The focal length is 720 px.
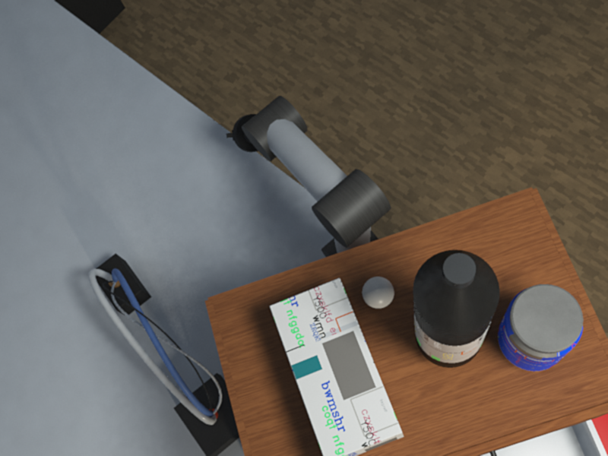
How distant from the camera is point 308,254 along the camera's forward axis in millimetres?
1515

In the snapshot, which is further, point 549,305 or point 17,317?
point 17,317

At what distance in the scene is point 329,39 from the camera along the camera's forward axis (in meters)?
2.610

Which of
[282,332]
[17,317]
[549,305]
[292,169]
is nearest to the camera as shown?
[549,305]

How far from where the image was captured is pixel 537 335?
0.814 metres

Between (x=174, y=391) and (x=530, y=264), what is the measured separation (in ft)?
2.333

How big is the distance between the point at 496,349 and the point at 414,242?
18.4 centimetres

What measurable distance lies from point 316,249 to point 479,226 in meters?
0.562

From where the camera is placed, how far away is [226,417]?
138.9 centimetres

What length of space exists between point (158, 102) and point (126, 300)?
1.642ft

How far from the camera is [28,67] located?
5.905 feet

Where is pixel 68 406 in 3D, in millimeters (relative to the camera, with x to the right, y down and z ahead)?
(-488, 370, 1485)

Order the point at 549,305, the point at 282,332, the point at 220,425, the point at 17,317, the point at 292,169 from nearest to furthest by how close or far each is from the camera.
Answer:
1. the point at 549,305
2. the point at 282,332
3. the point at 292,169
4. the point at 220,425
5. the point at 17,317

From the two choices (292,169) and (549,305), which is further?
(292,169)

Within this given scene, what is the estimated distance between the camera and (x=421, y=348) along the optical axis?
924 millimetres

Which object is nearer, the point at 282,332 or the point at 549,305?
the point at 549,305

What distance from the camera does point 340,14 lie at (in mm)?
2639

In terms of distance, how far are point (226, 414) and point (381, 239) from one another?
573mm

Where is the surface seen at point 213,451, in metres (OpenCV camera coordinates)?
(-0.172, 0.429, 1.370)

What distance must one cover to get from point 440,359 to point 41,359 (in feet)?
3.193

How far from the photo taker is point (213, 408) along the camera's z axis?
139.8cm

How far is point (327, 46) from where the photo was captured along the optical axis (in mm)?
2601

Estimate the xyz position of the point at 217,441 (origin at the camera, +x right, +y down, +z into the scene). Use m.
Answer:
(-0.166, 0.410, 1.376)
